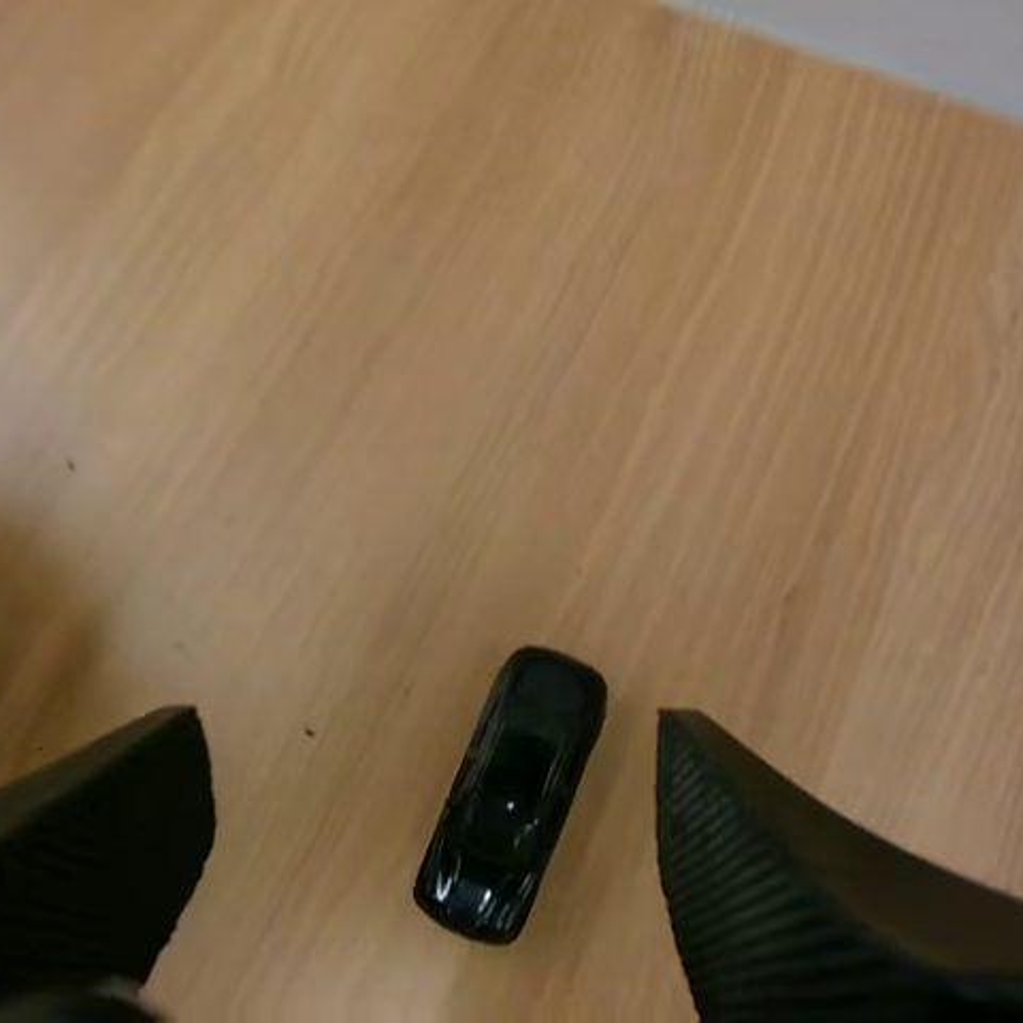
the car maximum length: 66 millimetres
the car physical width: 27 millimetres
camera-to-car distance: 187 millimetres
